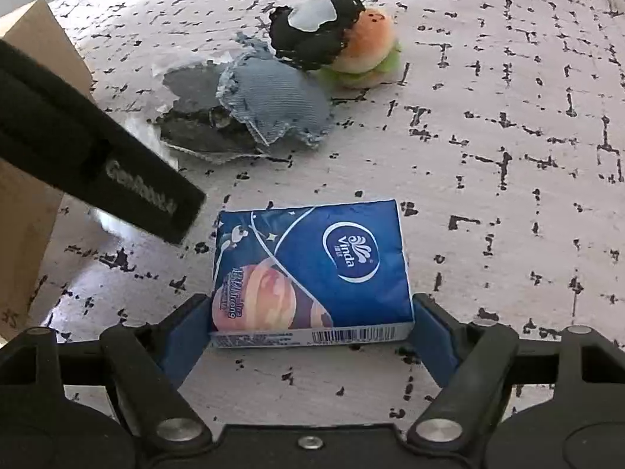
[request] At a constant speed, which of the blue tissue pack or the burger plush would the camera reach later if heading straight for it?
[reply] the burger plush
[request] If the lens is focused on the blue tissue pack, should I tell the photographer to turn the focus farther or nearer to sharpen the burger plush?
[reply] farther
